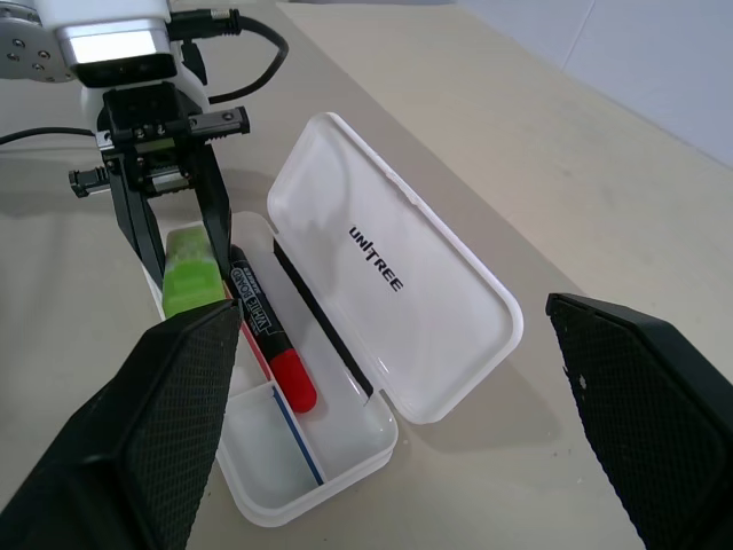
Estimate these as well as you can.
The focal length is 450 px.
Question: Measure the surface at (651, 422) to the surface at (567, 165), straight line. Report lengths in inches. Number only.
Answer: 19.5

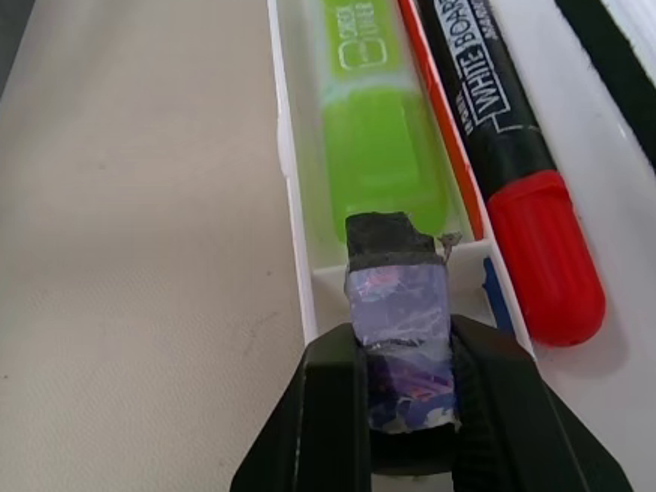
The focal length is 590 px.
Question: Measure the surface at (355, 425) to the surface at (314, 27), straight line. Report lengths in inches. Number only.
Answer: 5.2

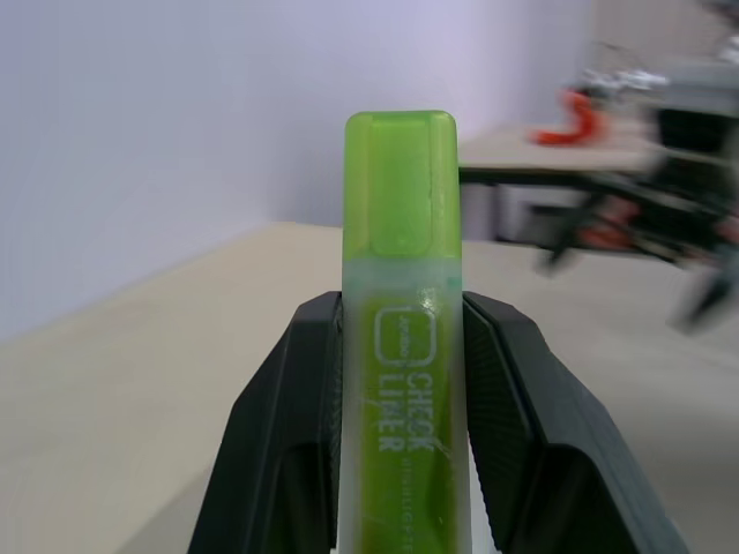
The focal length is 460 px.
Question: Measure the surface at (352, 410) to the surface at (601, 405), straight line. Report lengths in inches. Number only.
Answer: 1.6

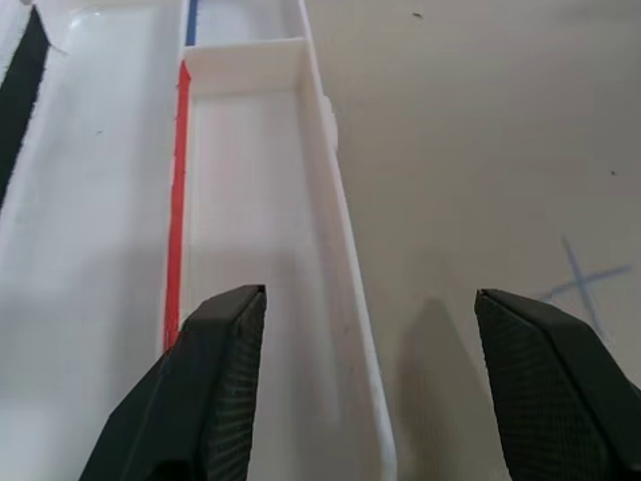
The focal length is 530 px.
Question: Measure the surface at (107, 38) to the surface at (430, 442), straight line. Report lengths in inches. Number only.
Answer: 6.4

